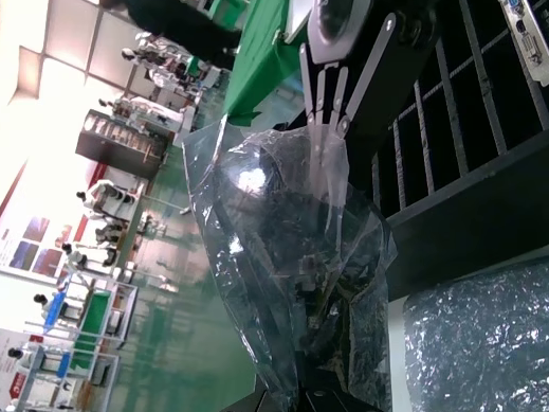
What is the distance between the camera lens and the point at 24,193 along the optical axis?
6889 millimetres

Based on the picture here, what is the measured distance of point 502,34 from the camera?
0.415m

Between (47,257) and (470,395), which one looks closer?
(470,395)

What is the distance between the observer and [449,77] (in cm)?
45.7

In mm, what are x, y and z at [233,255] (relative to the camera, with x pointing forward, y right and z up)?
(152, -15, -18)

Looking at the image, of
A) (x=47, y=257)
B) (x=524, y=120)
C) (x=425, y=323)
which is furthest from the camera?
(x=47, y=257)

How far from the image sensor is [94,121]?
6914 millimetres

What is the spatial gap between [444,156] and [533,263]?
13.9cm

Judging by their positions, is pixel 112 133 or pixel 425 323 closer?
pixel 425 323

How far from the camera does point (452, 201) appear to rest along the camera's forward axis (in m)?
0.373

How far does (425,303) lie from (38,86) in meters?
8.361

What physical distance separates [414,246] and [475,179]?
12.0 cm

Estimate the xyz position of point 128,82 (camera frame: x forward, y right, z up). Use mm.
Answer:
(7189, -2517, 2134)

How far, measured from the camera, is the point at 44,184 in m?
7.060

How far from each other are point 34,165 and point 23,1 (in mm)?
2544

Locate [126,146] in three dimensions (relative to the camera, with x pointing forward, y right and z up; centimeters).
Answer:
(698.4, -248.2, 99.1)

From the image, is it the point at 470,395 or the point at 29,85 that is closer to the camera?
the point at 470,395

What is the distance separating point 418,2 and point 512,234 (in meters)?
0.297

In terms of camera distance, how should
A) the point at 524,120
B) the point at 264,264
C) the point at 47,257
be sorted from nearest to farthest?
1. the point at 264,264
2. the point at 524,120
3. the point at 47,257

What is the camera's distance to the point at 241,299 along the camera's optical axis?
147 mm

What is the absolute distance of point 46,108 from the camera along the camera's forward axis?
288.55 inches

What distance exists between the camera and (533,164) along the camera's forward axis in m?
0.319

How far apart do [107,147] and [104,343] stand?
3183 mm
